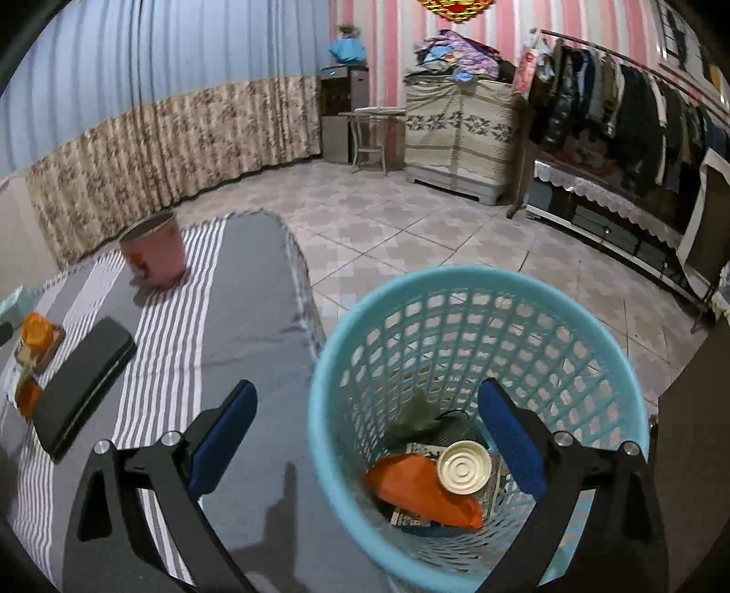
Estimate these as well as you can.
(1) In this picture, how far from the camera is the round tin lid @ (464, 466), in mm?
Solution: 248 millimetres.
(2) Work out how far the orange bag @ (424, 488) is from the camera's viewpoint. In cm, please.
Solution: 23.3 centimetres.
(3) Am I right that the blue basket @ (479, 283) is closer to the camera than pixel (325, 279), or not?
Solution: Yep.
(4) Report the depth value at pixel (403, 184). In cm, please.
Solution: 196.3 centimetres.
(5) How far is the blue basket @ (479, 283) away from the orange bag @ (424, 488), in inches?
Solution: 8.3 inches.
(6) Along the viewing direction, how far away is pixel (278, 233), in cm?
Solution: 34.6 centimetres.
